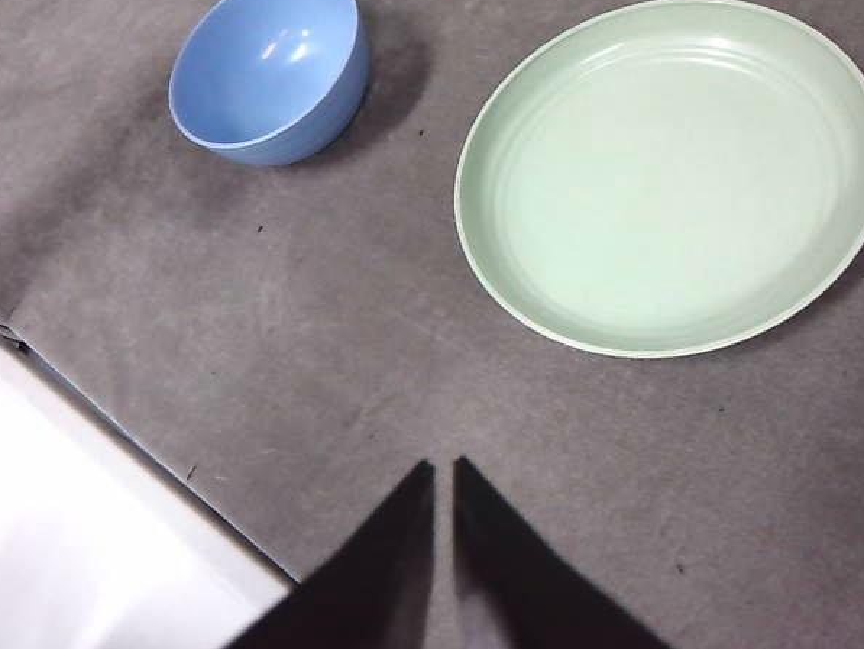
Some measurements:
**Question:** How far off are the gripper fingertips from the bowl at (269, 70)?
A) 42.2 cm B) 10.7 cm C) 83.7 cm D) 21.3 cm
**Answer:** A

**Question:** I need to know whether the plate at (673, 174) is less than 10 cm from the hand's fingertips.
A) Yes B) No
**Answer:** B

